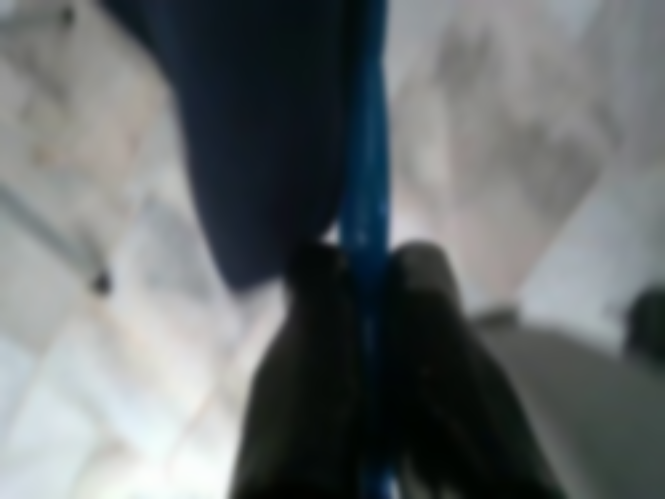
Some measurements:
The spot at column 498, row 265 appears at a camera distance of 57.4 centimetres.
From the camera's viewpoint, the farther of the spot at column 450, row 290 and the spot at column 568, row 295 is the spot at column 568, row 295.
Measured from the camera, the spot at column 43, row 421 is 67.2 centimetres away.
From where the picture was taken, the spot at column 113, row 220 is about 64.0 centimetres away.
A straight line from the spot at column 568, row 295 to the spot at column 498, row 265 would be 10.3 centimetres long.
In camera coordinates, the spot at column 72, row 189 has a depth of 64.7 centimetres.
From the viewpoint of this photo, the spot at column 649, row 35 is 55.4 centimetres away.
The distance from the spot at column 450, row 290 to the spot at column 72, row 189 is 72.5 centimetres.
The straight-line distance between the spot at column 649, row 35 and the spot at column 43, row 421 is 107.4 centimetres.
